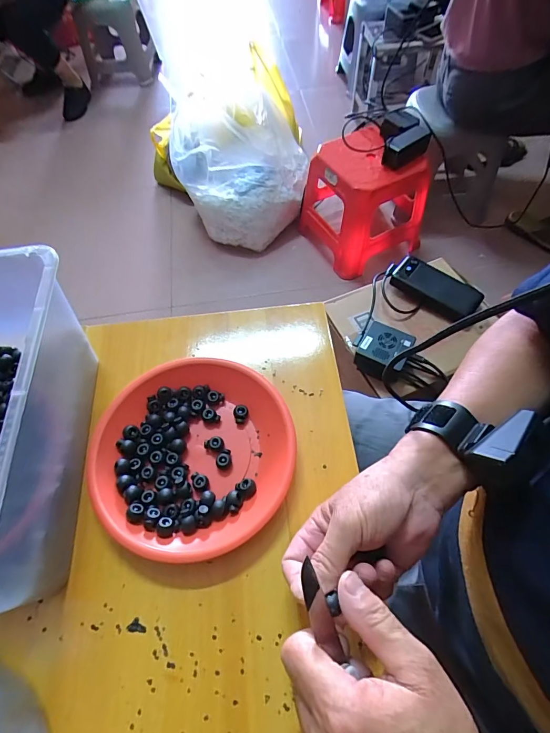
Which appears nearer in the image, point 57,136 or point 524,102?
point 524,102

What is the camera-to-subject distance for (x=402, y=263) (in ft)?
2.22

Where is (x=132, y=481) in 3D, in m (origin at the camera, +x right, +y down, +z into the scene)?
(-0.136, 0.110, 0.359)

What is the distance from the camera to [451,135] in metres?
0.87

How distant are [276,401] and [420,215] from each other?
90.0cm

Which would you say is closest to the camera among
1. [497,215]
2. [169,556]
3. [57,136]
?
[169,556]

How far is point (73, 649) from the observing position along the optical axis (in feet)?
1.01

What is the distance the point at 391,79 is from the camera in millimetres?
1171

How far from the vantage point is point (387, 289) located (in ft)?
2.27

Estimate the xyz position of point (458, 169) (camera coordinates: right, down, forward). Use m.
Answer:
(0.548, -0.590, 1.126)

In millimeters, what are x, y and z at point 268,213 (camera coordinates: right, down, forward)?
(-18, -425, 1045)

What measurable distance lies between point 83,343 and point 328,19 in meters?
1.78

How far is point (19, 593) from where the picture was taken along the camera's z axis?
0.27 metres

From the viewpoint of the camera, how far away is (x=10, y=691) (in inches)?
10.98

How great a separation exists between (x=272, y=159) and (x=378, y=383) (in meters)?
0.73

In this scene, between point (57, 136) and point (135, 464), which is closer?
point (135, 464)

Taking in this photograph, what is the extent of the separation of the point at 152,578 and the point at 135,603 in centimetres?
2.2

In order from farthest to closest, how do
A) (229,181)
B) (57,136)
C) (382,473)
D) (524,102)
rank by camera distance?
(57,136) > (229,181) > (524,102) > (382,473)

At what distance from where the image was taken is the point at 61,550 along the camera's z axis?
13.37 inches

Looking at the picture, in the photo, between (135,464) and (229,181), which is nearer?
(135,464)

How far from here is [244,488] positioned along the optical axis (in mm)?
355

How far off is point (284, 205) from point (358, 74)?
48.8 centimetres

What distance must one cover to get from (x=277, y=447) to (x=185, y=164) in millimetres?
896
